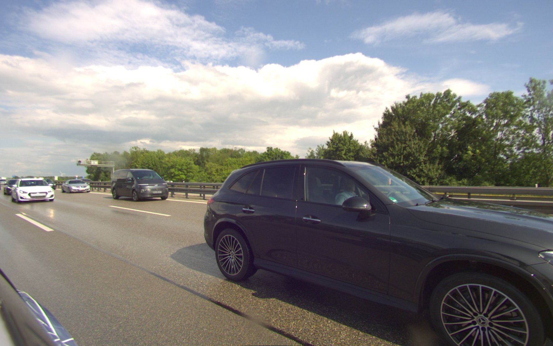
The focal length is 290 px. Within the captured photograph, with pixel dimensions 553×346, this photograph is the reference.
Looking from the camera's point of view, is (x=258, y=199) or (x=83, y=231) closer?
(x=258, y=199)

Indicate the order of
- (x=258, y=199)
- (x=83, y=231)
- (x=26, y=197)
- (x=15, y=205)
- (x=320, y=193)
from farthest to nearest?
(x=26, y=197)
(x=15, y=205)
(x=83, y=231)
(x=320, y=193)
(x=258, y=199)

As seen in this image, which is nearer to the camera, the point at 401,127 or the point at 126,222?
the point at 126,222

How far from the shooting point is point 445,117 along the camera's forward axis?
3097cm

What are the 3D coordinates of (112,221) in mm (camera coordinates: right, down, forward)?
(-5340, 1604, 9585)

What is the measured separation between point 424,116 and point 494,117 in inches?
257

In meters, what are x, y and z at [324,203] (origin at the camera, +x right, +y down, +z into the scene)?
(0.75, 0.43, 4.13)

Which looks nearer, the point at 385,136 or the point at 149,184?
the point at 149,184

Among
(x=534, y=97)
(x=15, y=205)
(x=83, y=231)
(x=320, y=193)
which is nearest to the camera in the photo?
(x=320, y=193)

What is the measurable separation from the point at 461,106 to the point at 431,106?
178 inches

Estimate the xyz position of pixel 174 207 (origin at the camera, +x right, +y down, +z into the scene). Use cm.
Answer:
(-458, 163, 1344)

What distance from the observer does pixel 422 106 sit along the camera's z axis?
36.9m

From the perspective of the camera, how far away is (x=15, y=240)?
6.82 meters

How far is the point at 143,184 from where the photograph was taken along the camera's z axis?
17196mm

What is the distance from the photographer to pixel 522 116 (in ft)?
98.2

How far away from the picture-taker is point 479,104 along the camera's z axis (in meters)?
32.0

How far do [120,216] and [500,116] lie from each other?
34141 millimetres

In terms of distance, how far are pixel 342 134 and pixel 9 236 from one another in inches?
1460

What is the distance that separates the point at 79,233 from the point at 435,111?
1352 inches

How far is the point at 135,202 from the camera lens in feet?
54.6

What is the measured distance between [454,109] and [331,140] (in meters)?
15.0

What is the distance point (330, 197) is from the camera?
4.23 metres

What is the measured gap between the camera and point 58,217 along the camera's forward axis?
1082cm
